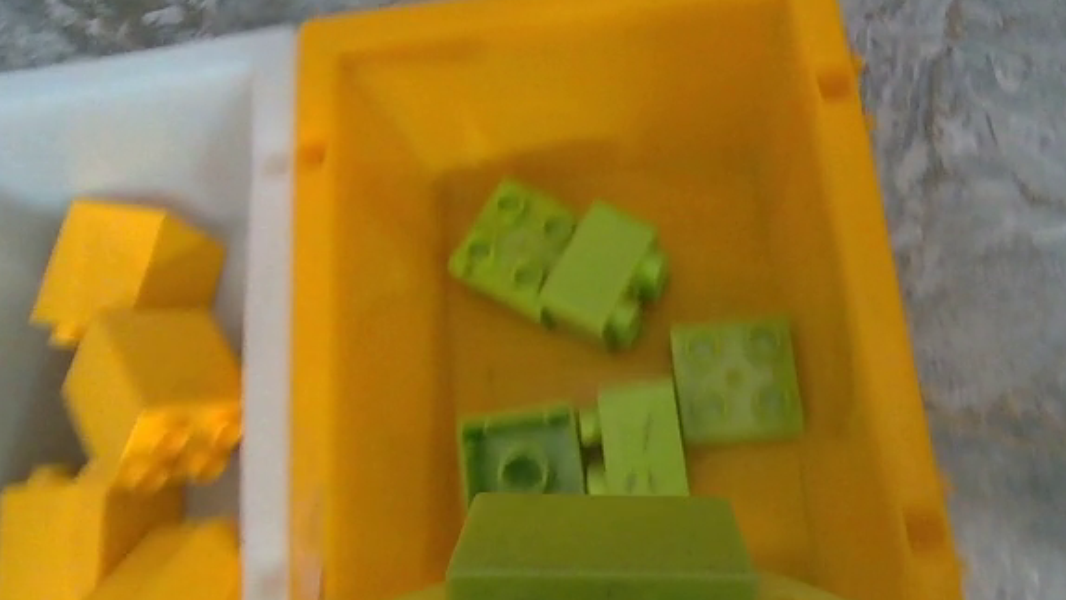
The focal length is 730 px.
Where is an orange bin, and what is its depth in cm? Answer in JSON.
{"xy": [688, 97], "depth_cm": 19.1}
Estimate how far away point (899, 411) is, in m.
0.13
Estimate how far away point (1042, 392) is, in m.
0.20
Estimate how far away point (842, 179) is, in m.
0.14
